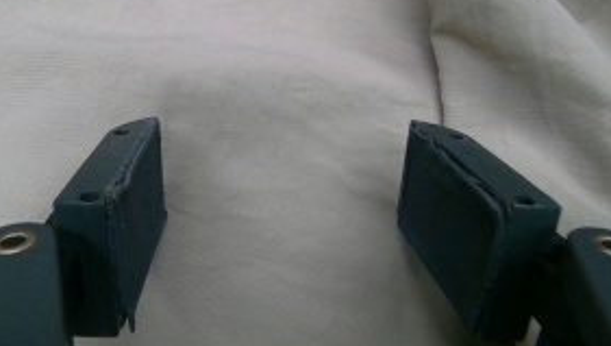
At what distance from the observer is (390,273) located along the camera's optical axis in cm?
10.9

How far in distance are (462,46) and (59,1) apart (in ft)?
0.425

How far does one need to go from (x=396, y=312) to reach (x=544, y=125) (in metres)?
0.062

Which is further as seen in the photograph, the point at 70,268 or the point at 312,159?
the point at 312,159

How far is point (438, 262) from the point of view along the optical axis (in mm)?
93

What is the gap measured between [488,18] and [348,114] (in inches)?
1.87

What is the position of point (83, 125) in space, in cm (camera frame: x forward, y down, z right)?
(13.4, -1.4, -6.7)

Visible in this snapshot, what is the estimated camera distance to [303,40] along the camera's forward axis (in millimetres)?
150

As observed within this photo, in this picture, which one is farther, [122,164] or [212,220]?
[212,220]

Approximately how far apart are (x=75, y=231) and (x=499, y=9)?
12.1cm

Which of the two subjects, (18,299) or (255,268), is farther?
(255,268)

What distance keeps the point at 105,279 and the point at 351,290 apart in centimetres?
6.6

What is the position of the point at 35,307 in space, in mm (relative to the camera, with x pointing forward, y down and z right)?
(53, 16, -32)

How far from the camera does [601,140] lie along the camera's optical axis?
11.8 cm

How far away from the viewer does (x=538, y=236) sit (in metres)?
0.077

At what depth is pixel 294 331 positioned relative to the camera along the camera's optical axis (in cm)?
12.2

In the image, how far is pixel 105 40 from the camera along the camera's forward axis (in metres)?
0.143

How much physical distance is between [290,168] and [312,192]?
16 mm

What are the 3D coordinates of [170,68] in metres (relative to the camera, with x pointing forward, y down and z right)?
(0.139, -0.032, -0.041)

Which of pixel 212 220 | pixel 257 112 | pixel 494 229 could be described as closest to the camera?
pixel 494 229

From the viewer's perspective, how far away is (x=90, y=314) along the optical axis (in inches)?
2.92

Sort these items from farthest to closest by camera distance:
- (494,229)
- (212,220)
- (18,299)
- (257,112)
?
(257,112)
(212,220)
(494,229)
(18,299)

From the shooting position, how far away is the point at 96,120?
0.135m
